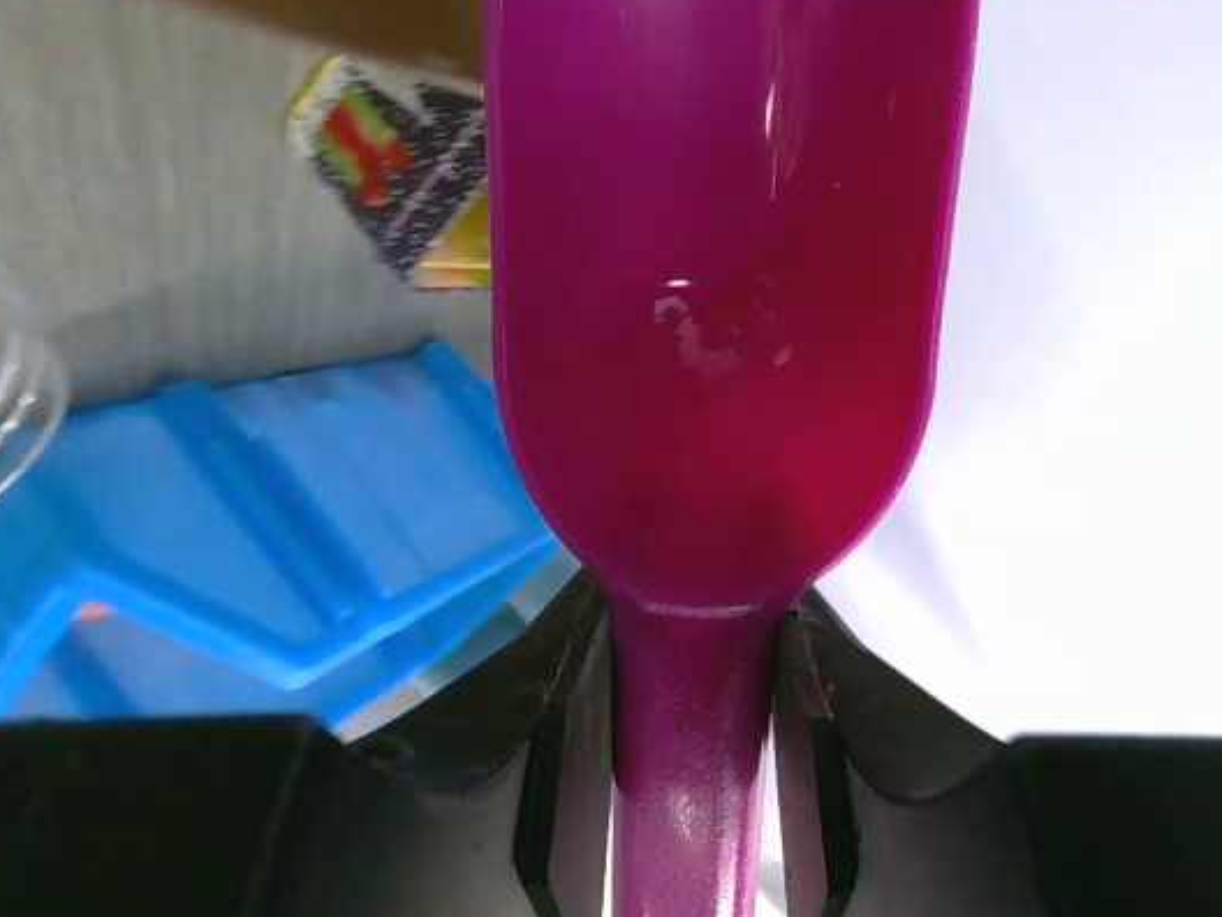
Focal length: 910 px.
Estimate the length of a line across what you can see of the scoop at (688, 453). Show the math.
Actual span: about 4.9 cm
Endpoints: (517, 453), (913, 453)
Span in pixels = 913 - 517 = 396 px
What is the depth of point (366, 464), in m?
0.346
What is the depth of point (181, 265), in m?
0.256
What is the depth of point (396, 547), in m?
0.324
